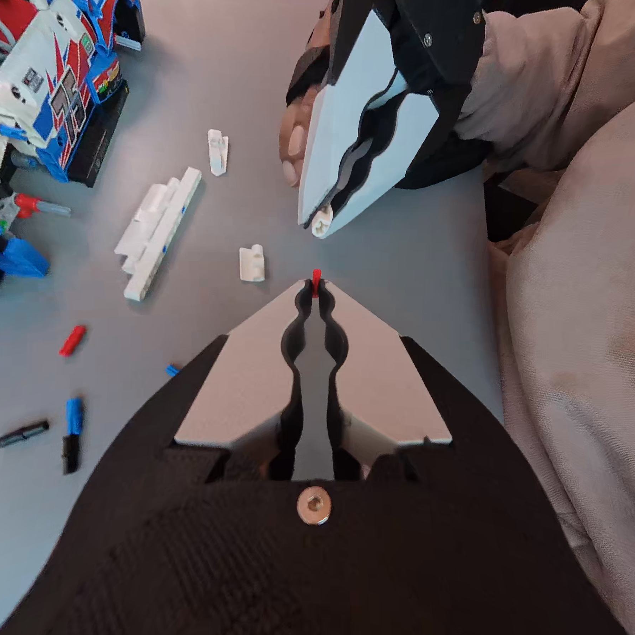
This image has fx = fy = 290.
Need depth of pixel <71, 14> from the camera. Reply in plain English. Somewhere near 16.3 centimeters.
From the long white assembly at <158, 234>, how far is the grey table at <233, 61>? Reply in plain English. Around 20.5 centimeters, point to point.
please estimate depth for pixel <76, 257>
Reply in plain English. I'd estimate 16.0 centimeters.
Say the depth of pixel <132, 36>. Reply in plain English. It's roughly 22.3 centimeters from the lens.
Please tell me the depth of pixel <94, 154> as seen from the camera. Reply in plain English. That's 17.8 centimeters.
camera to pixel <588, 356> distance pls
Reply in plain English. Roughly 16.1 centimeters from the viewpoint.
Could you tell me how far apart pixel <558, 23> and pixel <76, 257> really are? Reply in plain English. It comes to 43.5 centimeters.
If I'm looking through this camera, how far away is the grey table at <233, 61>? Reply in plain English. Approximately 25.6 centimeters.
